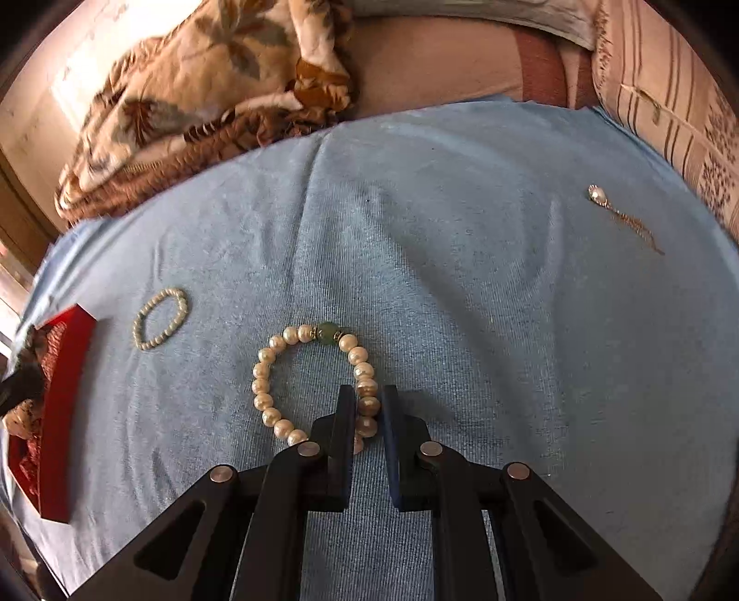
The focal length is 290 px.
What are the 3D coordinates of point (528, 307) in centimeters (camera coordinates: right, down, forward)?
(8.3, -0.6, 12.8)

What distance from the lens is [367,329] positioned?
143 mm

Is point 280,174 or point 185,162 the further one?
point 185,162

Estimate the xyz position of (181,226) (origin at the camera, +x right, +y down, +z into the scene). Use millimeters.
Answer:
(-200, -101, 249)

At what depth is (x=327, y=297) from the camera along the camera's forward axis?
0.521ft

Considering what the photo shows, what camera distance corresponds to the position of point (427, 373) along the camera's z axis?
0.124 metres

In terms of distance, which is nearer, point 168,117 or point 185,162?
point 168,117

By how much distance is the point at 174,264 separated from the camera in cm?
21.5

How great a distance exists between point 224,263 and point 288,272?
0.210ft

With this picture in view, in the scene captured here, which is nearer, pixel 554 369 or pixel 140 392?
pixel 554 369

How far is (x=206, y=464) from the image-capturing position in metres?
0.121

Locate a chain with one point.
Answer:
(619, 215)

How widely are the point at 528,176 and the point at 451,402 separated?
18.7cm

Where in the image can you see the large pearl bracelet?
(277, 345)

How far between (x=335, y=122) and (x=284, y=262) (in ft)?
0.854

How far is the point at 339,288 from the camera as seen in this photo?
160mm

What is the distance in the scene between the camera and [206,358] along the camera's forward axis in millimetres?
157

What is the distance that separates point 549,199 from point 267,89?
1.185 feet

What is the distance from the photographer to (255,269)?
0.184 metres
